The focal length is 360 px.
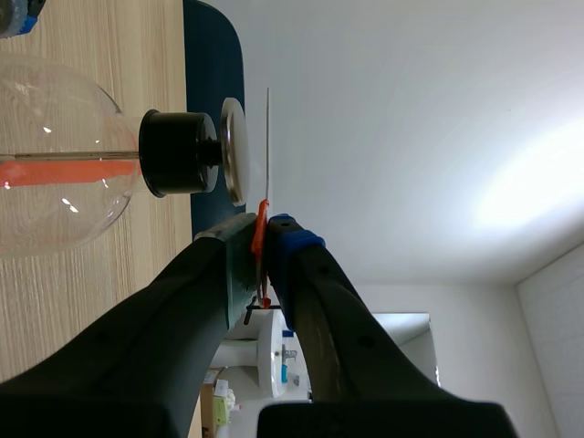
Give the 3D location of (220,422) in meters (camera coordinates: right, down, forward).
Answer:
(-0.428, 1.138, 1.957)

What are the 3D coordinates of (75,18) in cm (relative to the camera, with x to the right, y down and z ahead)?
(-17.6, -15.7, 27.8)

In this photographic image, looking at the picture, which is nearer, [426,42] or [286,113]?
[426,42]

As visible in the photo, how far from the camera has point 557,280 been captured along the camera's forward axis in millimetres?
2187

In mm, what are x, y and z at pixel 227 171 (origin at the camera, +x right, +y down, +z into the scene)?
(-28, -19, 145)

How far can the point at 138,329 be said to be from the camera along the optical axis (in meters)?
0.066

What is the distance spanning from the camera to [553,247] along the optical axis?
2.084 m

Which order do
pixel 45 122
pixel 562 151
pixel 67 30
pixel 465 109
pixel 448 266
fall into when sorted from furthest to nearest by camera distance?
1. pixel 448 266
2. pixel 562 151
3. pixel 465 109
4. pixel 67 30
5. pixel 45 122

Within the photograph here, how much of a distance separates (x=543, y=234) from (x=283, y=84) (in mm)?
1706

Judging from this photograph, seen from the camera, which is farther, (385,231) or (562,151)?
(385,231)

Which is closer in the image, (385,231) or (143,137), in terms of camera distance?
(143,137)

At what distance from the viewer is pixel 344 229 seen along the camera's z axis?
75.95 inches

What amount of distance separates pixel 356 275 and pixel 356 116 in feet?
4.853

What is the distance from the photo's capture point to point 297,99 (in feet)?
3.946

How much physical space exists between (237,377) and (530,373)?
1.934m

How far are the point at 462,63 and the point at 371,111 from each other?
311 millimetres

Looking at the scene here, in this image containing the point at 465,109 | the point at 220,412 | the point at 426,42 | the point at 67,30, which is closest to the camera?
the point at 67,30

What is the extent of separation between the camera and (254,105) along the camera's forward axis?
1.221 meters

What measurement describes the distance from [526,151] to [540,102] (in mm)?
248

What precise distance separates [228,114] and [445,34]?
1.084 meters

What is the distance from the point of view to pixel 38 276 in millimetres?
239

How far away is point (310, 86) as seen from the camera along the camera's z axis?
3.793 feet

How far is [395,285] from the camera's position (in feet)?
8.734
